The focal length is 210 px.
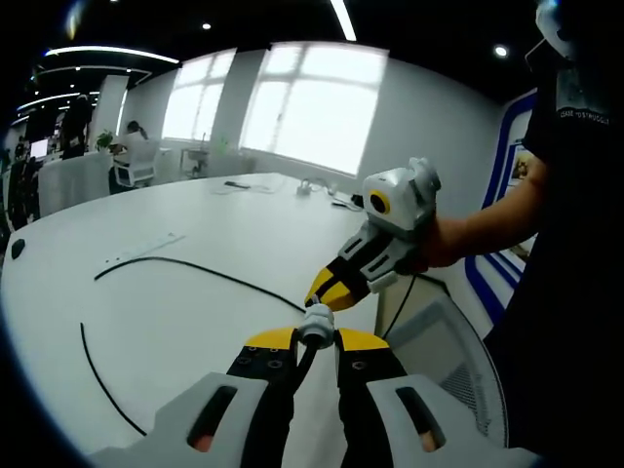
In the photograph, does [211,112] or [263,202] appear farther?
[211,112]

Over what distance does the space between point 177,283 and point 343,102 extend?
2482 mm

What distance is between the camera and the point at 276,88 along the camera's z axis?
2286mm

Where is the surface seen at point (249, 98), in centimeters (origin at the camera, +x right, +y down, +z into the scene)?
(-98.8, -203.9, 243.9)

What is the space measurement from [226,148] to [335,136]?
1.717 meters

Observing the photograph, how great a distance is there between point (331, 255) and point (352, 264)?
1.466 feet

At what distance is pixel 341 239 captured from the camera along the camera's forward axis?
0.853 metres

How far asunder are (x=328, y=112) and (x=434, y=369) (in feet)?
8.483

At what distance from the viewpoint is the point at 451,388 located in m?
0.178

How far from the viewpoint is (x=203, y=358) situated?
24.2 centimetres

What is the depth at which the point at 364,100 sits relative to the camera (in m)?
1.980

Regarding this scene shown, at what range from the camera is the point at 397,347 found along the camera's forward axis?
1.097 ft

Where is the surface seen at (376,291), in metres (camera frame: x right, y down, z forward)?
(0.064, 0.057, 0.205)

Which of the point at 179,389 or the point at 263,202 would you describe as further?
the point at 263,202

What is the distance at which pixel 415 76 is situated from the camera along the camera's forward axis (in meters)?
1.653

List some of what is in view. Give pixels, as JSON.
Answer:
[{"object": "windows", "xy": [293, 108]}, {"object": "cable gland", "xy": [314, 325]}]

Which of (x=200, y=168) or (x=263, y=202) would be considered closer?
(x=263, y=202)

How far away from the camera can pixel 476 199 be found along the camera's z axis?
1800 mm
